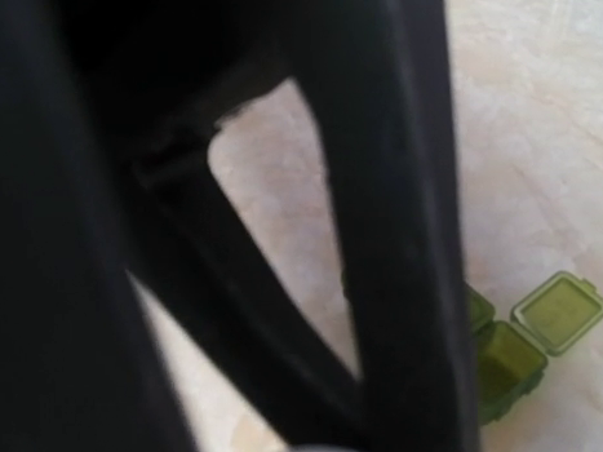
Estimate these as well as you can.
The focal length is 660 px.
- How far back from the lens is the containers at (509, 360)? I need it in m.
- 0.250m
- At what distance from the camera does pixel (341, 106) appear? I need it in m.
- 0.066m
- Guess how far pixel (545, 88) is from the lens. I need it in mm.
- 412mm
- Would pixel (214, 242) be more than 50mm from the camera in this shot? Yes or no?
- yes
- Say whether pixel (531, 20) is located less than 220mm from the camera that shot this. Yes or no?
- no
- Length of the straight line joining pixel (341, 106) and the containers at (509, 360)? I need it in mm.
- 210mm
